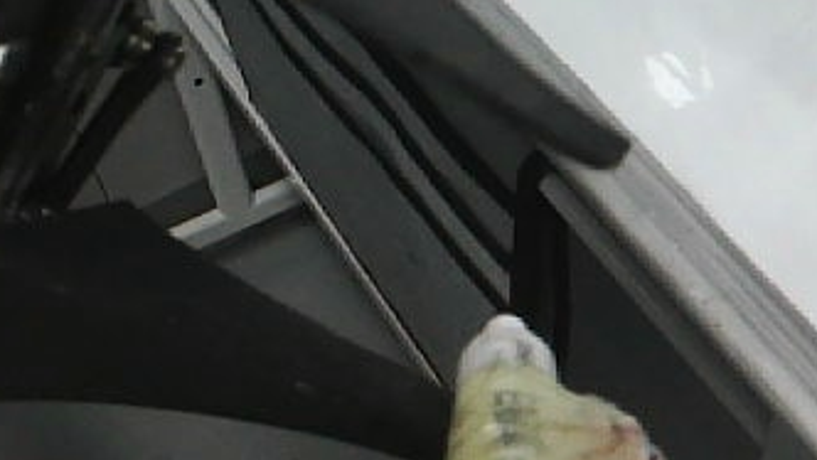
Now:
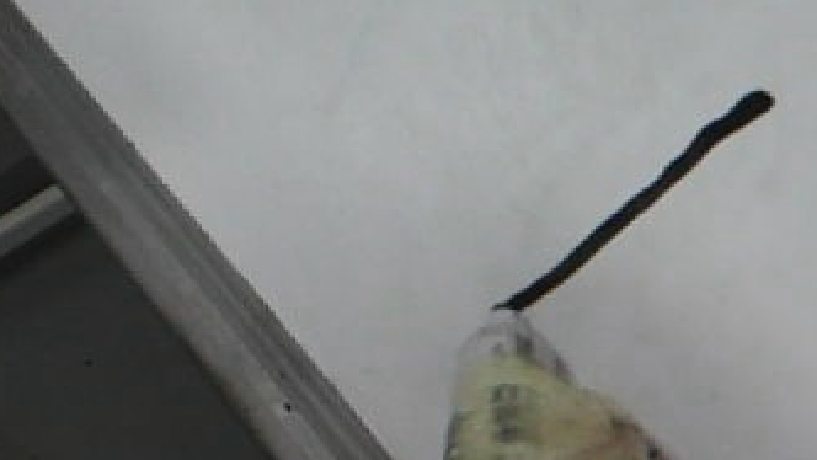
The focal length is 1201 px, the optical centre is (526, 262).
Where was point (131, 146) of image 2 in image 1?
out of view
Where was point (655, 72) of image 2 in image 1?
out of view
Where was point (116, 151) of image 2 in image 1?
out of view
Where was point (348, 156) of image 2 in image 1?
out of view
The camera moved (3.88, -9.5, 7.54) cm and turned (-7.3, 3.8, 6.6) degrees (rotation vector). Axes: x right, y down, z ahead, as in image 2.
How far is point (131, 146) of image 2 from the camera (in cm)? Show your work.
Match in image 1: out of view, so can't triangulate
Depth by eye ≈ 25.7 cm
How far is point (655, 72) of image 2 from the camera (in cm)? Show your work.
Match in image 1: out of view, so can't triangulate
Depth by eye ≈ 18.6 cm
